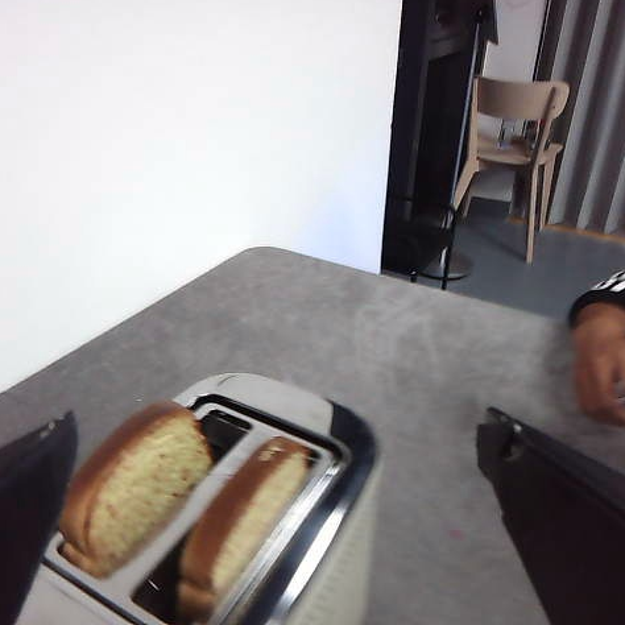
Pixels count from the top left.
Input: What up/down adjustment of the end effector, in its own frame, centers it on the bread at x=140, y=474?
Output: 13.8 cm down.
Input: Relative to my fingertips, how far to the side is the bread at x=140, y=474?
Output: 8.0 cm left.
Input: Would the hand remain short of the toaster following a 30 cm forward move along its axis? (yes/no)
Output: No.
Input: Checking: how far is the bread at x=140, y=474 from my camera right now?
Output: 34.5 cm.
